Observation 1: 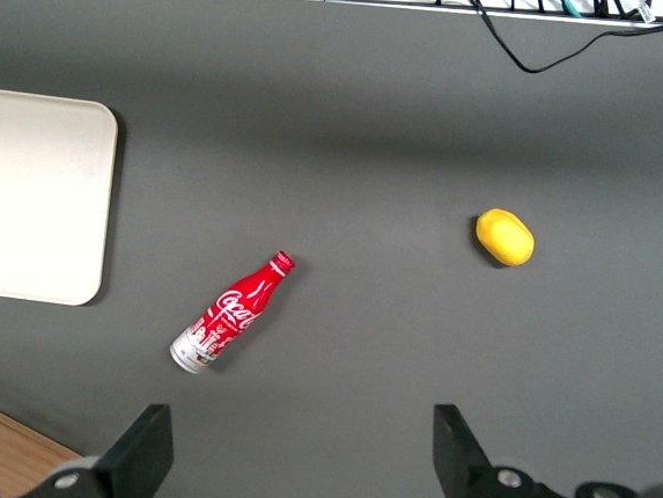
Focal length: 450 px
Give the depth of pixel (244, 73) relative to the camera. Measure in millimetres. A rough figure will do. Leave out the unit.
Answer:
601
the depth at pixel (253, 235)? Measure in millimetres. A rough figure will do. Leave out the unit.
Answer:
601
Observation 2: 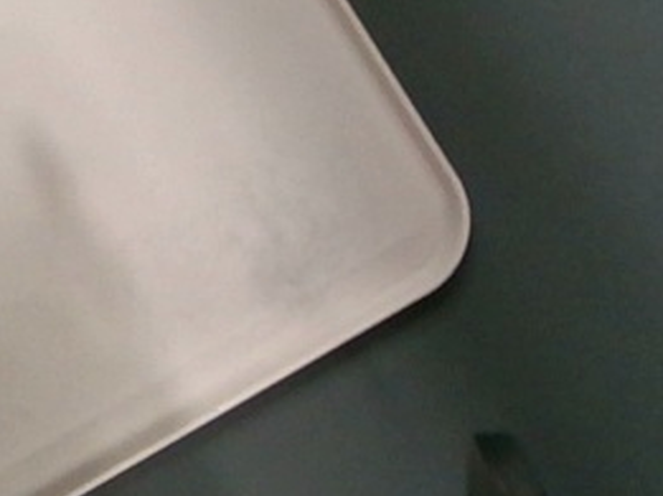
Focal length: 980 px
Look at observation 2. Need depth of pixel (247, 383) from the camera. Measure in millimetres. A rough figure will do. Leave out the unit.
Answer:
417
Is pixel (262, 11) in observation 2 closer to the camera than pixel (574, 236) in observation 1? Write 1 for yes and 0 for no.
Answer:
1
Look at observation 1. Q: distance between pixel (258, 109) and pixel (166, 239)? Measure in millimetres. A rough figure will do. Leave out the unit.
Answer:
215
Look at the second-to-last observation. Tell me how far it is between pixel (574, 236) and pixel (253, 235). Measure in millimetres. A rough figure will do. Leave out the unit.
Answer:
437
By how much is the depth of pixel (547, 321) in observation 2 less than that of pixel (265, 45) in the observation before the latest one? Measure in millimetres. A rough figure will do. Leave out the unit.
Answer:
177
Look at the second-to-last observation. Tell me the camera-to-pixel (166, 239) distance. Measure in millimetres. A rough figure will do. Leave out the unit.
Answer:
599
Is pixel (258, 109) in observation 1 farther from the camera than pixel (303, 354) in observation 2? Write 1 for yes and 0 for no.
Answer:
1
